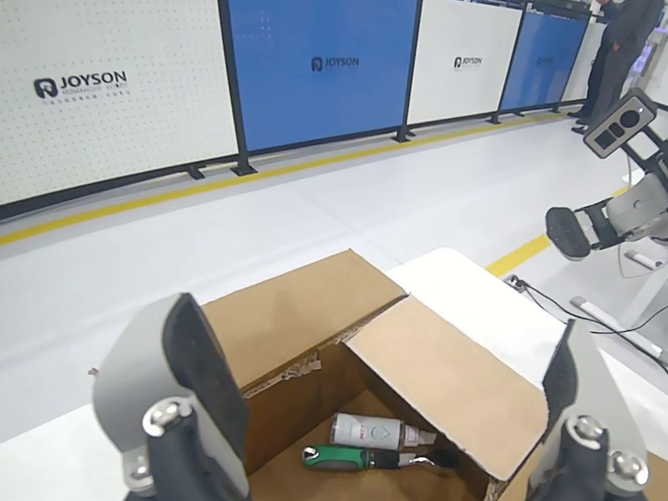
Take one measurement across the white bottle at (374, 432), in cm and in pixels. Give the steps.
Real size ~ 13.8 cm
Endpoints: (331, 427), (434, 439)
Size in the image = sqrt((434 - 331)**2 + (439 - 427)**2) = 104 px
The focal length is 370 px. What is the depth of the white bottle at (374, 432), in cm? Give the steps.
Distance = focal length * real size / size in the image = 370 * 13.8 / 104 = 49.1 cm
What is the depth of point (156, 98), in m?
1.938
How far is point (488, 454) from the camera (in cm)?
34.4
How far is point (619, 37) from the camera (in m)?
3.570
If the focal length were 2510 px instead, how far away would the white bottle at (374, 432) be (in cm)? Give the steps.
Distance = focal length * real size / size in the image = 2510 * 13.8 / 104 = 333.1 cm
